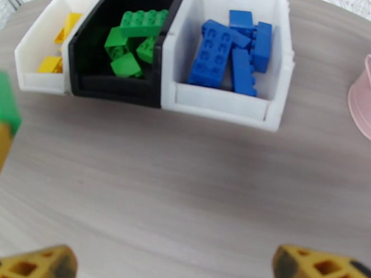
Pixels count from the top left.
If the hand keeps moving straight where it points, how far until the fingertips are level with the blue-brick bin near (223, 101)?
0.155 m.
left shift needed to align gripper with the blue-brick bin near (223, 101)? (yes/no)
No.
